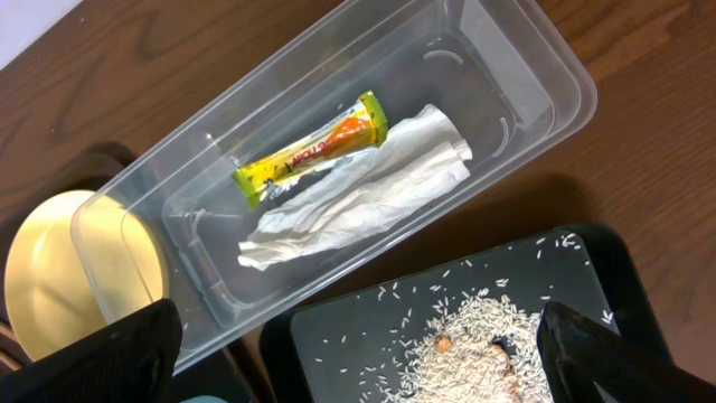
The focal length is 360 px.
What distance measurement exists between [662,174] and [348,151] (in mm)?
234

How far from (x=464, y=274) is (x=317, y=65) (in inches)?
8.21

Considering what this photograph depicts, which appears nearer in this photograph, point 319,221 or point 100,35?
point 319,221

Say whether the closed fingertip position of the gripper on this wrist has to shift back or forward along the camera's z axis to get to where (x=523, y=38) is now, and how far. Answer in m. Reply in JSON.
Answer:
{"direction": "forward", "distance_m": 0.109}

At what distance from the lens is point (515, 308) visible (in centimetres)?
27.9

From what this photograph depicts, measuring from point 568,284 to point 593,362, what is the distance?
0.229m

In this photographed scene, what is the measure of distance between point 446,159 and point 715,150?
0.192 meters

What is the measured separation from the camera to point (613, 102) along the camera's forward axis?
0.272 m

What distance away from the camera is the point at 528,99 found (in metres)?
0.243

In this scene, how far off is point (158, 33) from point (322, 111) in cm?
19.8

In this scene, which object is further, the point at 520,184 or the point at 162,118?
the point at 162,118

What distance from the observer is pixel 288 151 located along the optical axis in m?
0.295

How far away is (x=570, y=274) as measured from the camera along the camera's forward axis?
0.271m

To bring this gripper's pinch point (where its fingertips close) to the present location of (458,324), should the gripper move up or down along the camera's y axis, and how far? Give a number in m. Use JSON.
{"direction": "down", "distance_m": 0.064}

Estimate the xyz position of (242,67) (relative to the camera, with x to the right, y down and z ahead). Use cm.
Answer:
(-10.6, -12.4, 34.0)

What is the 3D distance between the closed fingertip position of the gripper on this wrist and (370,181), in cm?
19.8

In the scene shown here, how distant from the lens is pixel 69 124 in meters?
0.383

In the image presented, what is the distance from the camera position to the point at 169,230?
343mm

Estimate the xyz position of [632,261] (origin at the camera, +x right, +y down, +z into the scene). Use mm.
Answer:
(207, 46, 267)

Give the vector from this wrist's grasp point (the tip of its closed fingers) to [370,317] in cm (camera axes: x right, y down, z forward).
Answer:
(1.4, 6.4, 21.1)

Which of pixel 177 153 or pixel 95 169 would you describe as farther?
pixel 95 169

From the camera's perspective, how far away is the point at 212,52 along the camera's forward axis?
348 mm

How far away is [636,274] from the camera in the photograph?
0.250 meters

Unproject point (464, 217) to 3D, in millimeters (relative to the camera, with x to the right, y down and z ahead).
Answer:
(89, 15, 295)

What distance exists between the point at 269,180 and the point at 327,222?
59 mm

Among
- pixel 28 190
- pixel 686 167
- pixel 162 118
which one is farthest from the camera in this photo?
pixel 28 190

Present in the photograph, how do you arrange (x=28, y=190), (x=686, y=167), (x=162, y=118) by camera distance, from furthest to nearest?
1. (x=28, y=190)
2. (x=162, y=118)
3. (x=686, y=167)
